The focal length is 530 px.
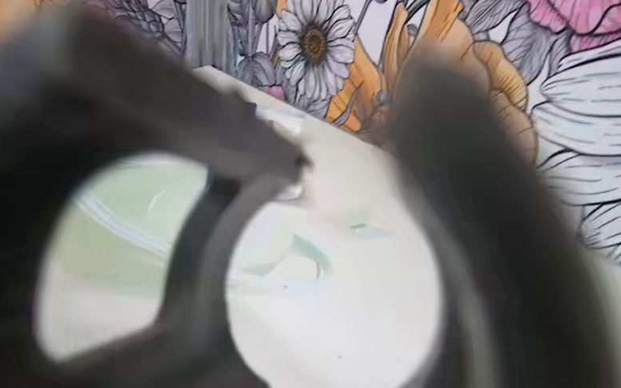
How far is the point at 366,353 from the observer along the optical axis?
0.330 m

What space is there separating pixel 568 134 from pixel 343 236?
8.68 inches

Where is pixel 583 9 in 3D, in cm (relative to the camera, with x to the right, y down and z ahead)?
(20.7, -12.5, 49.3)

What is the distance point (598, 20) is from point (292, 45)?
0.341m

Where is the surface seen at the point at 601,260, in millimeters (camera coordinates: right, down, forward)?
(246, 60, 502)

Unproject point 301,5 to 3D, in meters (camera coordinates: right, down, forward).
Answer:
(-0.017, -0.197, 0.694)

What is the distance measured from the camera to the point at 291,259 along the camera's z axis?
403 millimetres

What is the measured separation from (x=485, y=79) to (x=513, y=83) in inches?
1.03

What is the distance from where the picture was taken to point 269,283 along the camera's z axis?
1.229 feet

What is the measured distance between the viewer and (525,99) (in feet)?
1.758

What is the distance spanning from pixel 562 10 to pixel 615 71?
2.46 inches

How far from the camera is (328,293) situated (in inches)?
14.75

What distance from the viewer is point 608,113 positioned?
0.494 m

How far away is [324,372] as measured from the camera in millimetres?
309

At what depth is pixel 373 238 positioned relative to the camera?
44.1 cm

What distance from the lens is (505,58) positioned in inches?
21.31
